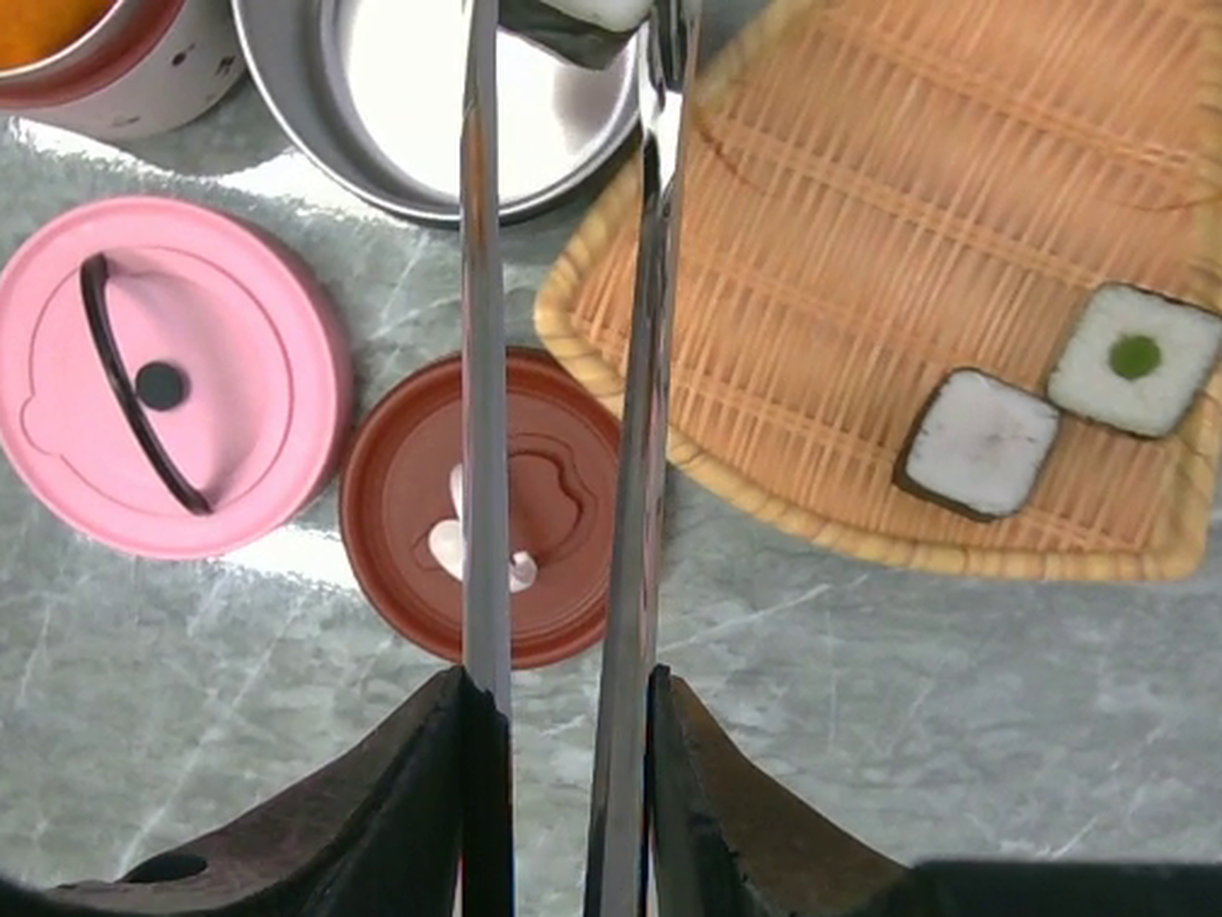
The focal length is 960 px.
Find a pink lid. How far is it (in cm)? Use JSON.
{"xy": [211, 303], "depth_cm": 31.4}
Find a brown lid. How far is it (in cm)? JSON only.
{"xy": [565, 436], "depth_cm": 32.7}
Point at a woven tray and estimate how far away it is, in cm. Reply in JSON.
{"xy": [920, 175], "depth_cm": 30.9}
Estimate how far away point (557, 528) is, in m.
0.333
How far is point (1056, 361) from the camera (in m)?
0.321
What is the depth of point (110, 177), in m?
0.320
